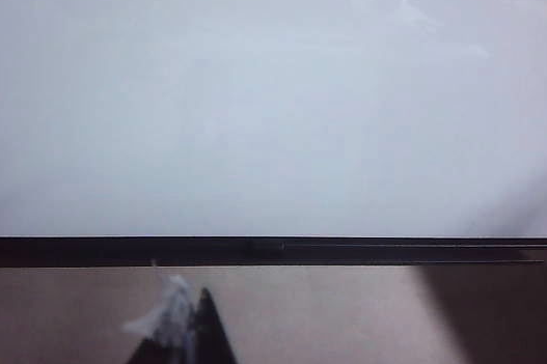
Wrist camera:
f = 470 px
How far left/right must the TCP travel to sit in line with the whiteboard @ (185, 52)? [centimetres] No need to be exact. Reply in plain English.
=> Roughly 4 cm to the left for the whiteboard.
